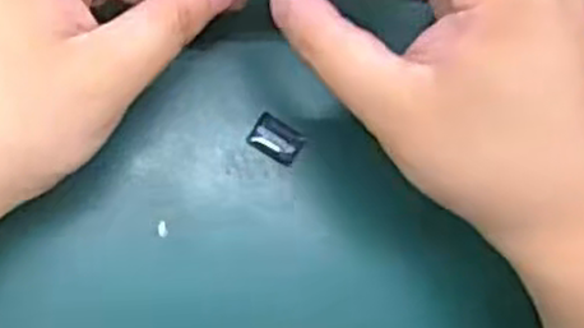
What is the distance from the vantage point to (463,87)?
0.28 m

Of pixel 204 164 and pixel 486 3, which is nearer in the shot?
pixel 486 3

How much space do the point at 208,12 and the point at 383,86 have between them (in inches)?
2.53

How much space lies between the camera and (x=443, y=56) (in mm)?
280

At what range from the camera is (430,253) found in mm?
375

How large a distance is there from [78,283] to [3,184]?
0.08m

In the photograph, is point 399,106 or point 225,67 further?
point 225,67

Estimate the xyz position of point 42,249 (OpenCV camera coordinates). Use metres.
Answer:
(-0.095, 0.033, 0.356)

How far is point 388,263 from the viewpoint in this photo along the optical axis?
0.38 metres

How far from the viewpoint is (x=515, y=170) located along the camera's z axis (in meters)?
0.28

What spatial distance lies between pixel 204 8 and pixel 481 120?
9.5 cm

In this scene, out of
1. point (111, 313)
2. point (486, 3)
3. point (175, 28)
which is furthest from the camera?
point (111, 313)

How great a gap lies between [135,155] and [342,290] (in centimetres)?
9.7

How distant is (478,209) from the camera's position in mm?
296

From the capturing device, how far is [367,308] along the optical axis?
1.243 ft

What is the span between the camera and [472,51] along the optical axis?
275 mm

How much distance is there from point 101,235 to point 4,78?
103mm

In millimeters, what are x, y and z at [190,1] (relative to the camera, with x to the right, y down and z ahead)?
(-33, -52, 303)

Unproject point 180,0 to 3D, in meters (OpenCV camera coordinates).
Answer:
(-0.036, -0.052, 0.300)

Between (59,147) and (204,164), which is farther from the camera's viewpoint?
(204,164)

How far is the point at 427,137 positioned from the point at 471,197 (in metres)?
0.02

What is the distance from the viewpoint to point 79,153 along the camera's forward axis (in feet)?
0.97

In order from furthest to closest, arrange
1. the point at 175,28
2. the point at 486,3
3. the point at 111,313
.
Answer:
the point at 111,313, the point at 175,28, the point at 486,3
